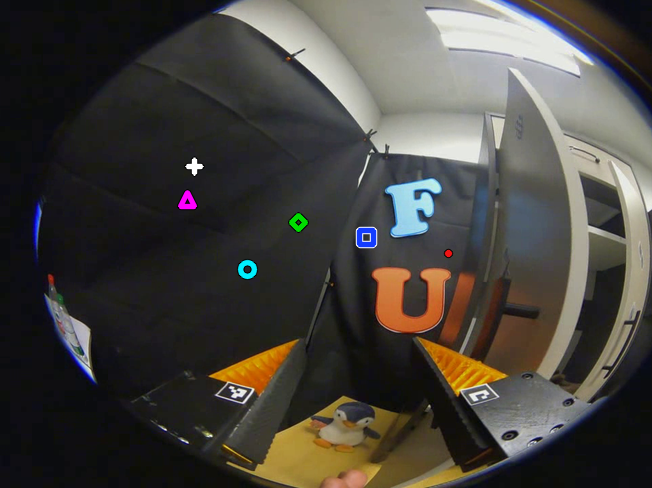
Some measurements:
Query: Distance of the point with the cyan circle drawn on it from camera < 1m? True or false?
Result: true
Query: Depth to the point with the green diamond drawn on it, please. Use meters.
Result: The point with the green diamond drawn on it has a depth from the camera of 0.773m.
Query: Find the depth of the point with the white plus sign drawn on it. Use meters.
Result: From where the picture was taken, the point with the white plus sign drawn on it is about 0.468m away.
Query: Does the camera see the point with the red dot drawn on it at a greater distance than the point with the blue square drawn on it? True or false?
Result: false
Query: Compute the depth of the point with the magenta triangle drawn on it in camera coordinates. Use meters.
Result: As far as I can tell, the point with the magenta triangle drawn on it is 0.477m from the camera.
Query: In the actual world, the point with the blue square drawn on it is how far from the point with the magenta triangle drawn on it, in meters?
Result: The segment joining the point with the blue square drawn on it and the point with the magenta triangle drawn on it has a length of 0.730m.
